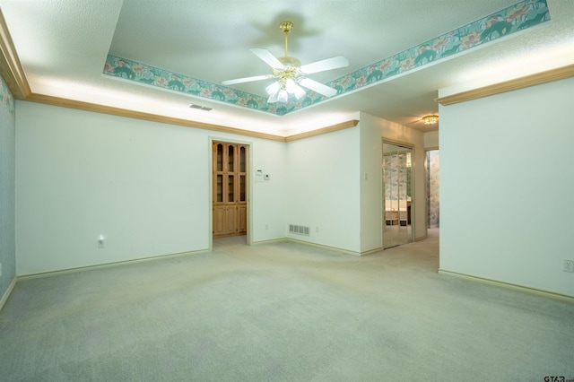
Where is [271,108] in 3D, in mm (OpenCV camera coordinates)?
(-296, -1547, 5109)

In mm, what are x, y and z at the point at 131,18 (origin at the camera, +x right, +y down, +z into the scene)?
(-1478, -1640, 2574)

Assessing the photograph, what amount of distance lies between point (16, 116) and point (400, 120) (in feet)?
19.7

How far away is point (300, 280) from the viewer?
11.4 ft

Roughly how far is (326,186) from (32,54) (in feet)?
14.7

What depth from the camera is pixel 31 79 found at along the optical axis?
3.45 meters

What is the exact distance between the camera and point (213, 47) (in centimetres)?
313

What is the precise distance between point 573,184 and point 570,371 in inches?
77.0

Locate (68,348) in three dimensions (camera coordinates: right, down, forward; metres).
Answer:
(-1.60, 1.15, 1.98)

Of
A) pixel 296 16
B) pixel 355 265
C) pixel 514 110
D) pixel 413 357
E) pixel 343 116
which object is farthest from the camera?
pixel 343 116

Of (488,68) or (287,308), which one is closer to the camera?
(287,308)

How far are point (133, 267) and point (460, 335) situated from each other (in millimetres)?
4139

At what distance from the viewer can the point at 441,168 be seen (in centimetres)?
373

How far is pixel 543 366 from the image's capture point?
5.77 ft

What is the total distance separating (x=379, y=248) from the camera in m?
5.11

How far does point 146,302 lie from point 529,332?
3.46 metres

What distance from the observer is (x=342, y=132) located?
5051 mm

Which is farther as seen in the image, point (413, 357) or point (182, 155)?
point (182, 155)

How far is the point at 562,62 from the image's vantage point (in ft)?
9.16

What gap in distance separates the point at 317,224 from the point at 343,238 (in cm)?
67

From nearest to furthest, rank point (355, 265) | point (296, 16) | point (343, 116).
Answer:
point (296, 16), point (355, 265), point (343, 116)

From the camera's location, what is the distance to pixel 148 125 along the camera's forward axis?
174 inches

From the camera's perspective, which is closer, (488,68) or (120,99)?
(488,68)
